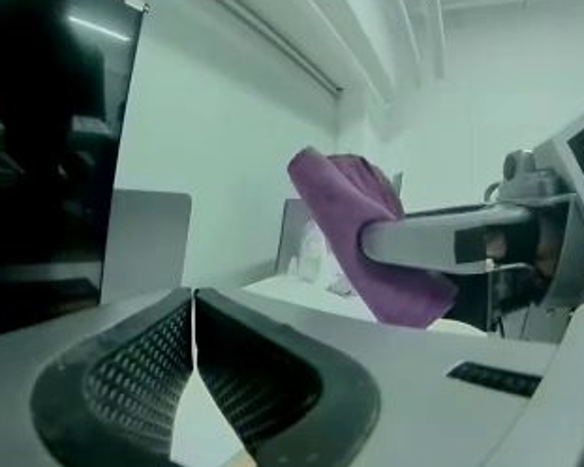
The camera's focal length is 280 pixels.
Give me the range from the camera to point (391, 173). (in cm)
Roughly 279.7 centimetres.
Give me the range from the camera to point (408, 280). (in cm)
Roughly 19.5 centimetres.
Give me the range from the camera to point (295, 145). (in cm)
Roughly 148.1 centimetres.
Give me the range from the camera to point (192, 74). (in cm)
Roughly 76.5 centimetres.
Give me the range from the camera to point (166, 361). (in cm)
Roughly 8.9 centimetres.
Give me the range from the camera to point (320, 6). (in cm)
Roughly 117.8 centimetres.
